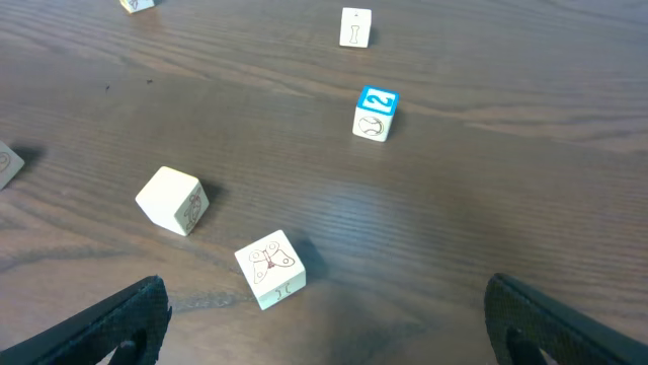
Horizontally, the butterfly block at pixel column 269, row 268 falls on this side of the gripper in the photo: left
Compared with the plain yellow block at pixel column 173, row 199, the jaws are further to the right in the image.
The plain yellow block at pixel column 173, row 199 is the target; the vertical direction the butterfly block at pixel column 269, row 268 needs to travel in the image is up.
